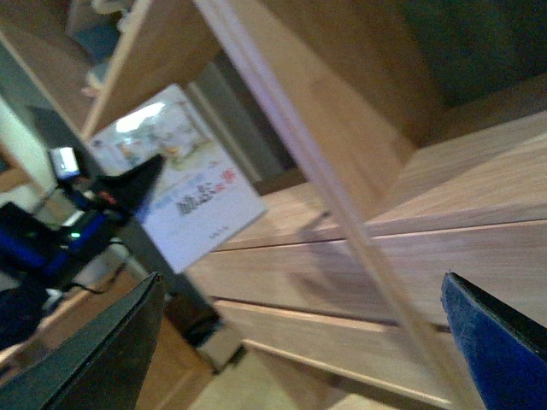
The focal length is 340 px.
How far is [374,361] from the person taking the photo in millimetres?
546

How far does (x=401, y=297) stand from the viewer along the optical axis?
40.3 cm

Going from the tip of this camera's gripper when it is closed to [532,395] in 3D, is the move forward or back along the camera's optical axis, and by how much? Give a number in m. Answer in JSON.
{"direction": "back", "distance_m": 0.030}

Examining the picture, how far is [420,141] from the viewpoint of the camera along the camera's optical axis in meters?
0.48

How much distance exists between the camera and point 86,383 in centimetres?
6.5

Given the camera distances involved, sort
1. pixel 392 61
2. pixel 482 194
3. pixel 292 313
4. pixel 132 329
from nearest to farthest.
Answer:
pixel 132 329
pixel 482 194
pixel 392 61
pixel 292 313

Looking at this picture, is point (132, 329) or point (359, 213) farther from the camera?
point (359, 213)

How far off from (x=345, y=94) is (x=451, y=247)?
0.20m

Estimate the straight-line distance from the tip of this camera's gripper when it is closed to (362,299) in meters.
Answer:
0.39

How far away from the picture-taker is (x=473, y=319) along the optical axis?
0.09m

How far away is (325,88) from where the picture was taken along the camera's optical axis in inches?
14.66

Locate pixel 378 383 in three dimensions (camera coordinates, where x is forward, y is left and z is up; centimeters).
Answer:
(58.4, -18.1, -30.1)

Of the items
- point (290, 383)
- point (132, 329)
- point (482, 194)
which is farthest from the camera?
point (290, 383)

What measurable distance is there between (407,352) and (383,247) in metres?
0.20

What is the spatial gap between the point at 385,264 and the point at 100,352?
0.36 m

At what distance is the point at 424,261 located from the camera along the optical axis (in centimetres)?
34.5

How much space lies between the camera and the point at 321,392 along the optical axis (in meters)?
1.08

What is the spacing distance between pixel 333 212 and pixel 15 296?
0.33 m

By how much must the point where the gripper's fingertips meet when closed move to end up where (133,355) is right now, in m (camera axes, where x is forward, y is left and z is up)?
(-0.019, 0.042, -0.013)

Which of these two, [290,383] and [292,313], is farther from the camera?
[290,383]

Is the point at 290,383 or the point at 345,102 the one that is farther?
the point at 290,383

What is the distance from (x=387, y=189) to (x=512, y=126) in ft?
0.48

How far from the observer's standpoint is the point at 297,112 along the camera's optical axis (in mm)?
341

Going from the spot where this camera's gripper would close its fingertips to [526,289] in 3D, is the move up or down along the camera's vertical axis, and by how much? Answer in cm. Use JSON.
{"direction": "down", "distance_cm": 4.7}

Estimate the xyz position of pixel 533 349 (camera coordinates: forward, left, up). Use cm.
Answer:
(6.9, -5.3, -2.9)

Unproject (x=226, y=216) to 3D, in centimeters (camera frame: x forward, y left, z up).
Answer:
(39.8, 5.5, -0.9)

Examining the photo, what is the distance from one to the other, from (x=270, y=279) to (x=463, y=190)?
1.237 feet
